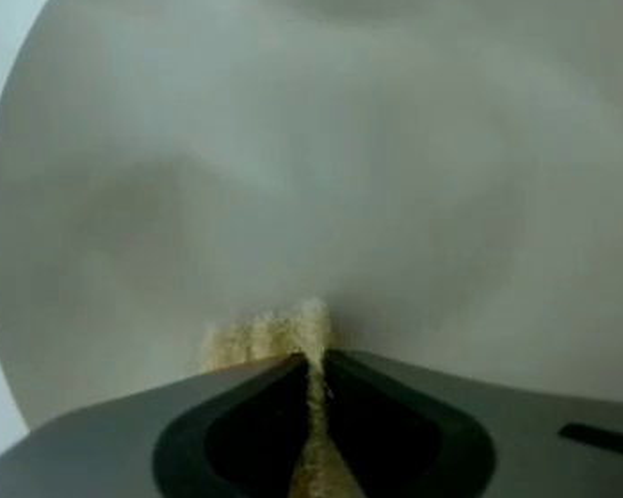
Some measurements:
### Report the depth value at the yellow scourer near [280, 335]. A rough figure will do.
I'd estimate 12 cm.

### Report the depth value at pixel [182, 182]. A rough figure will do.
I'd estimate 14 cm.

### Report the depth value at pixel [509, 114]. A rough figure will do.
I'd estimate 11 cm.

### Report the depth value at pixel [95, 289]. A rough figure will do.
I'd estimate 12 cm.

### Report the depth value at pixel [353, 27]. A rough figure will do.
I'd estimate 12 cm.

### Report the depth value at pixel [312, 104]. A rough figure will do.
I'd estimate 13 cm.

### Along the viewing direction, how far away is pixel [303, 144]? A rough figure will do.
It's about 13 cm away.

